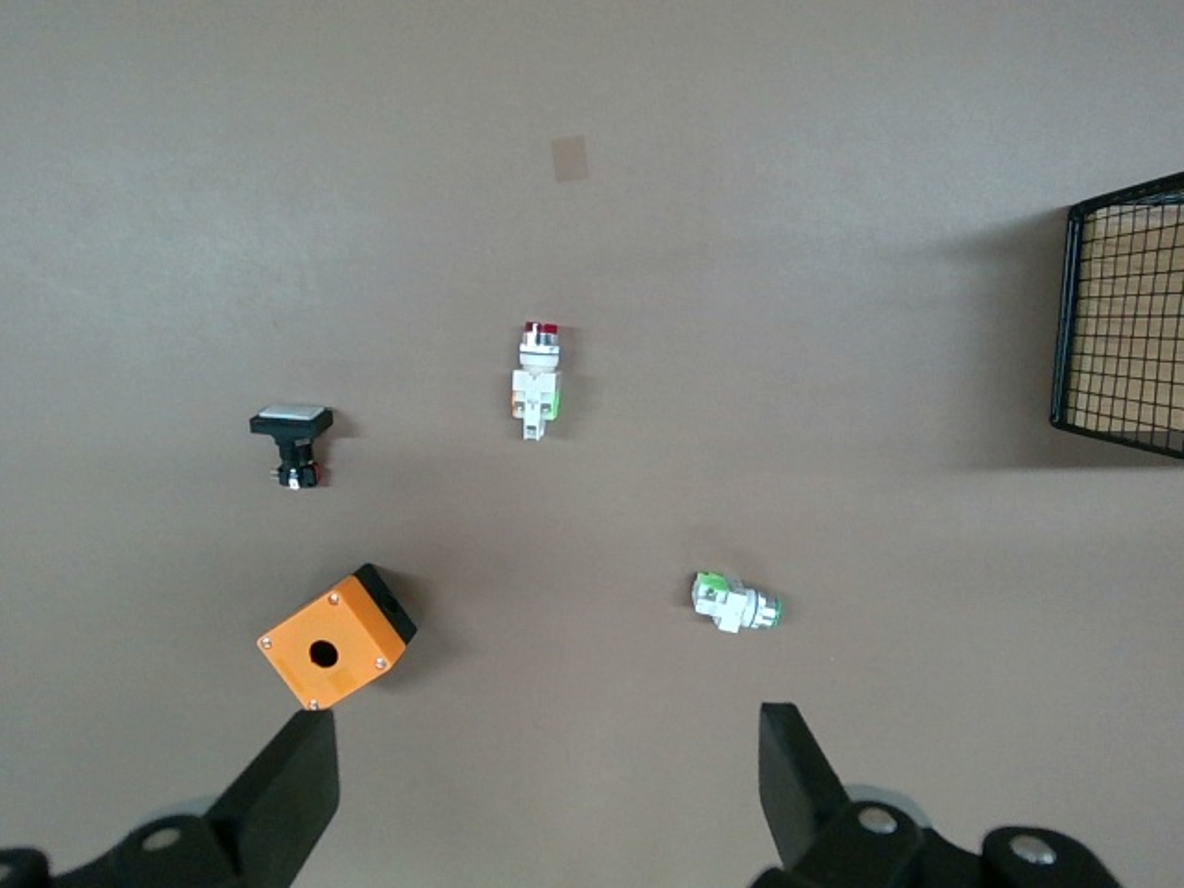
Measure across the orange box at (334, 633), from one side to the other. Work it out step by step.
Actual span ≈ 7.3 cm
Opposite edges: (313, 601), (369, 684)
Apparent span = √((369 - 313)² + (684 - 601)²) = 100 px
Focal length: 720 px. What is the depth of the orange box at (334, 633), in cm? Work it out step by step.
Depth = focal length × actual span / apparent span = 720 × 7.3 / 100 = 52.6 cm
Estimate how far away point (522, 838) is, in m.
0.615
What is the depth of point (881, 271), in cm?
51.0
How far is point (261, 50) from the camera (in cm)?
50.8
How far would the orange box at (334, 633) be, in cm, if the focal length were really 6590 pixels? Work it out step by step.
Depth = focal length × actual span / apparent span = 6590 × 7.3 / 100 = 481.1 cm
